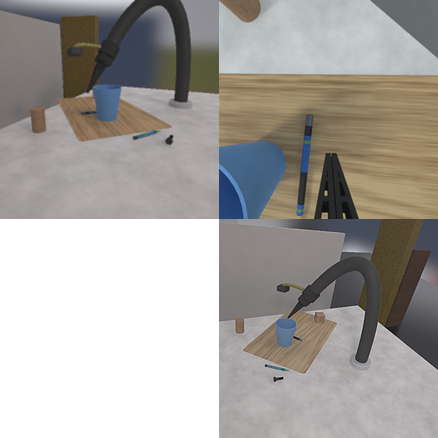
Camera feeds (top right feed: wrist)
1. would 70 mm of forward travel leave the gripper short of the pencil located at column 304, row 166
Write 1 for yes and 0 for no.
0
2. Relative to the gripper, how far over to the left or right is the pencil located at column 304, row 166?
left by 1.1 in
